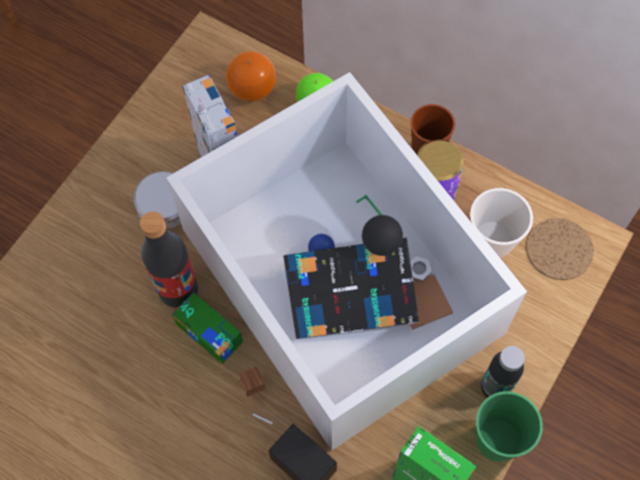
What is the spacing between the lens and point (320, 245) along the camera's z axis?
1.440m

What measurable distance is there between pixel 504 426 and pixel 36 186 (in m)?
1.544

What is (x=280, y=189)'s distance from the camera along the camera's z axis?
1.520 metres

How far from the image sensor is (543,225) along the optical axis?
4.889 feet

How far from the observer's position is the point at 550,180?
6.979ft

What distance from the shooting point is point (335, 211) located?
1.504 meters

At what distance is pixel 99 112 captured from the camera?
2.592 meters

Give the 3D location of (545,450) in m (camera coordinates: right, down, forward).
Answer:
(0.504, 0.471, 2.224)

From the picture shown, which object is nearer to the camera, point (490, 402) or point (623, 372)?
point (490, 402)

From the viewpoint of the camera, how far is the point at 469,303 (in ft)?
4.732

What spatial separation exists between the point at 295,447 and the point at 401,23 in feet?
3.190

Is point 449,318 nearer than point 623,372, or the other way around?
point 449,318

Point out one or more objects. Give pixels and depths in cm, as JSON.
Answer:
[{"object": "ball", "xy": [382, 235], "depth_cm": 133.7}, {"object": "nut", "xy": [425, 265], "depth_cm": 144.3}]

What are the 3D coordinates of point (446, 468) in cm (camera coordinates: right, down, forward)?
(15.0, 27.0, 117.6)

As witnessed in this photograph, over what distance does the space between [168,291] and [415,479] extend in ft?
1.395

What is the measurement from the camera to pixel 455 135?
7.183ft

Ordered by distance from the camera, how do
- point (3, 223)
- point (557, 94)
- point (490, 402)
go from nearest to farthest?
point (490, 402)
point (557, 94)
point (3, 223)

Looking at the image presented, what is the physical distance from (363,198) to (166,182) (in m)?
0.298
